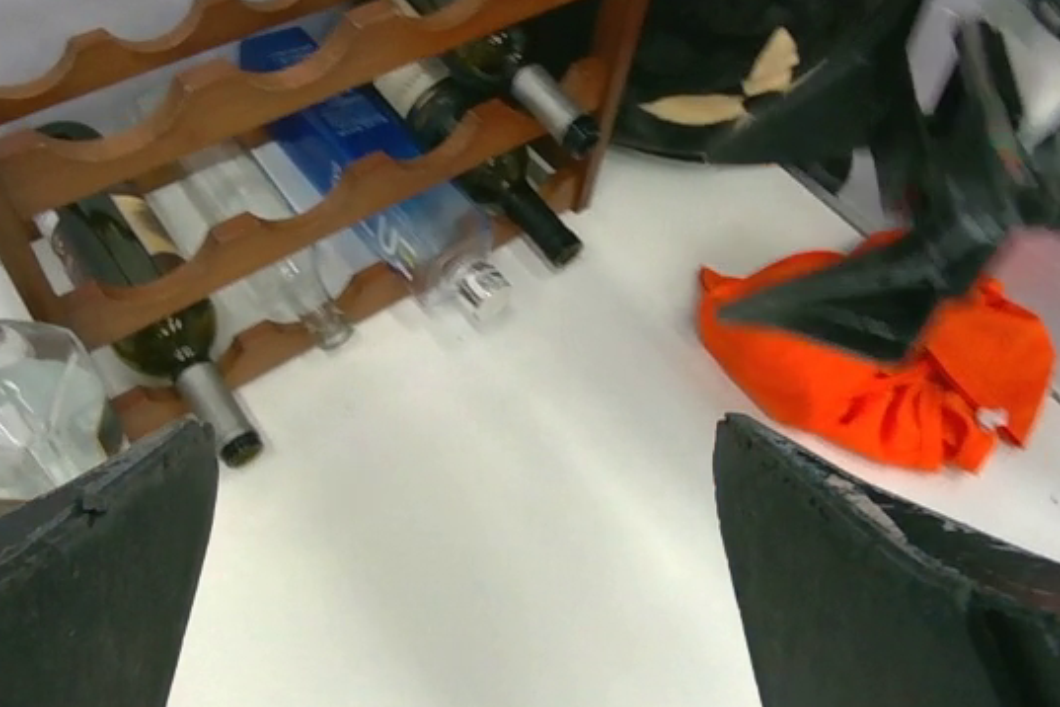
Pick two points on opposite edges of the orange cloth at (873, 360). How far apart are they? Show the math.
Physical size ≈ 26.8 cm
Opposite edges: (699, 331), (1046, 389)
Size in pixels = √((1046 - 699)² + (389 - 331)²) = 352 px
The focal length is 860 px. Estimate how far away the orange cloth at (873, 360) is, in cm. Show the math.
Distance from the camera = focal length × physical size / size in pixels = 860 × 26.8 / 352 = 65.5 cm
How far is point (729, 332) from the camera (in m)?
0.63
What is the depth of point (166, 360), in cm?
56.0
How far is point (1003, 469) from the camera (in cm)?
62.6
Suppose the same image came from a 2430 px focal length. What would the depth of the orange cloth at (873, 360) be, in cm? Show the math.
Distance from the camera = focal length × physical size / size in pixels = 2430 × 26.8 / 352 = 185.0 cm
